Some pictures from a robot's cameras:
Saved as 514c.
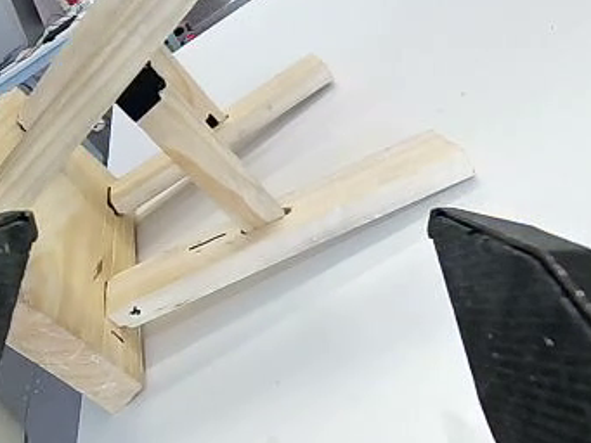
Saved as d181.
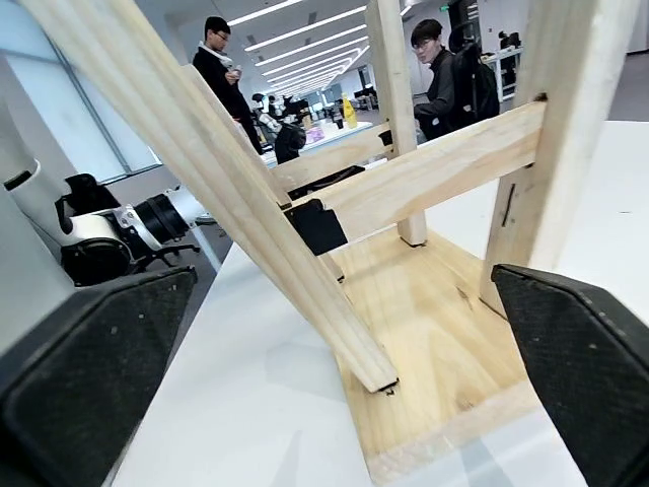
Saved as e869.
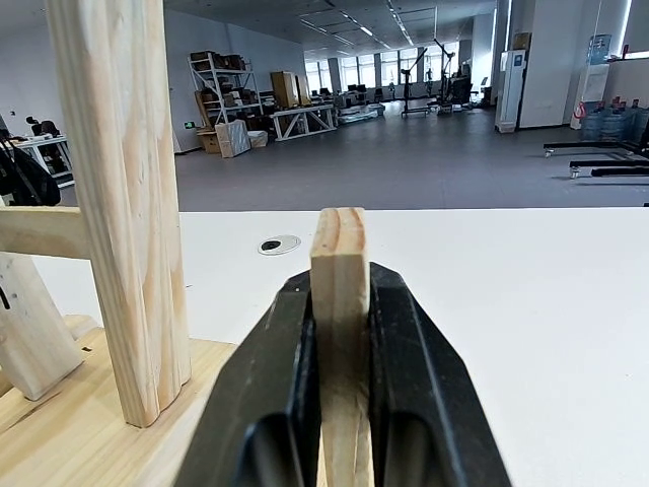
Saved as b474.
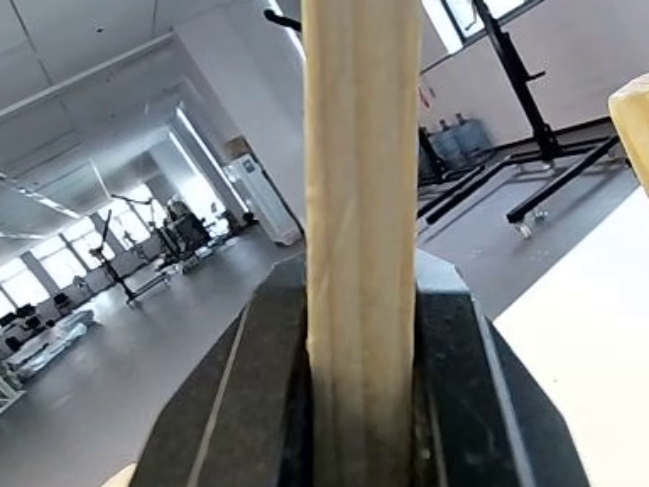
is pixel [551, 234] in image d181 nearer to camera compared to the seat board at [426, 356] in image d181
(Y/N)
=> Y
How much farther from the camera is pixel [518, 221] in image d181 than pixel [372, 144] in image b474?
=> 11.5 centimetres
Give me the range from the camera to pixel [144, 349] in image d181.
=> about 7.2 centimetres
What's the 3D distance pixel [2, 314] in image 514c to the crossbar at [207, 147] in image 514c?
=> about 18.3 centimetres
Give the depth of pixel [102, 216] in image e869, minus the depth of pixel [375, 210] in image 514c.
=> -16.2 centimetres
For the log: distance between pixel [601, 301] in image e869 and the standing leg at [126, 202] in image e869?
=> about 35.0 centimetres
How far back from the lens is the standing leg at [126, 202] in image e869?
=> about 12.5 centimetres
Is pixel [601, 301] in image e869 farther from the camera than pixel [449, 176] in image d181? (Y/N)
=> Y
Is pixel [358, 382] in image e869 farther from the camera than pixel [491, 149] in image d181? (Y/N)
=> N
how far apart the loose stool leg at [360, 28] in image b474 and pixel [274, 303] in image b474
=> about 3.8 centimetres
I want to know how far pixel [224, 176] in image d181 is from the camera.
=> about 11.6 centimetres
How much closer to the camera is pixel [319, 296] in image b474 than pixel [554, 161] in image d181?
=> 8.0 centimetres
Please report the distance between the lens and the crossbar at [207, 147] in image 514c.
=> about 25.9 centimetres
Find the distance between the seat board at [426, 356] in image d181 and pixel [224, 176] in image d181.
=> about 17.4 centimetres
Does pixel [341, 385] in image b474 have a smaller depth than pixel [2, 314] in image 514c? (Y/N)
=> Y
